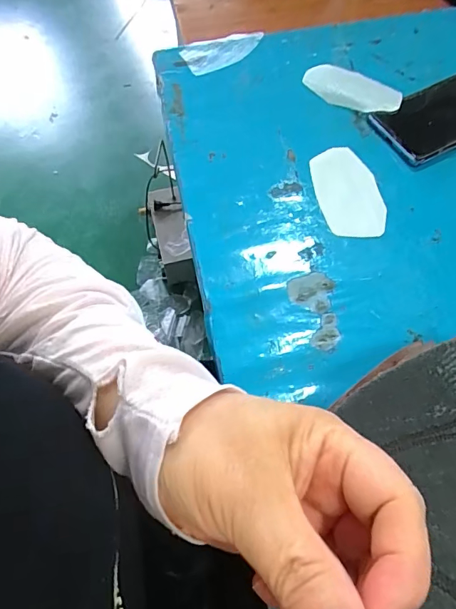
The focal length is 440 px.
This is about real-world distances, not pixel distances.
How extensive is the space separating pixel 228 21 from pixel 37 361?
47.2 cm

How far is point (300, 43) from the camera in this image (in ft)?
1.589

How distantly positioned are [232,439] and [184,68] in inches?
16.67

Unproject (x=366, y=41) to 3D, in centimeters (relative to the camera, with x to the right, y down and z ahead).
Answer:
(15.5, -29.3, 49.2)

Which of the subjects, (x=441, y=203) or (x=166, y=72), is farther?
(x=166, y=72)

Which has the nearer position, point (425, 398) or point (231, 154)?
point (425, 398)

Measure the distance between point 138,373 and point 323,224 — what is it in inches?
9.26

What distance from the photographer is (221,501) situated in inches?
5.64

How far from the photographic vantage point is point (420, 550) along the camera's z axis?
13.4cm

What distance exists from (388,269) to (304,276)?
6.8cm

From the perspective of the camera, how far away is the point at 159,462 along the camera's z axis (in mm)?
158

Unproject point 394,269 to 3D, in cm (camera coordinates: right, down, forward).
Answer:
(13.2, -2.8, 35.0)

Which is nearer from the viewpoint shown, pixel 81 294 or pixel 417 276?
pixel 81 294

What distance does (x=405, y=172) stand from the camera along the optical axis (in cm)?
40.2

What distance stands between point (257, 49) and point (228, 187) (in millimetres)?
199

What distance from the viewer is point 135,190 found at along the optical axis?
1.330 meters

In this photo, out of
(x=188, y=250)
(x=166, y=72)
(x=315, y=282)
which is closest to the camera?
(x=315, y=282)

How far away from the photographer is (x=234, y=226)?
370 mm

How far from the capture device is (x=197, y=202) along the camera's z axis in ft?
1.229

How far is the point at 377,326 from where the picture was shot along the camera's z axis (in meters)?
0.329

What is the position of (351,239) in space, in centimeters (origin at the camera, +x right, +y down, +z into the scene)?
(10.2, -5.3, 36.3)

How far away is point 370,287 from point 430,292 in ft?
0.150

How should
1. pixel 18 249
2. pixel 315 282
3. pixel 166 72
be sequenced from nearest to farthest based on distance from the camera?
pixel 18 249 < pixel 315 282 < pixel 166 72
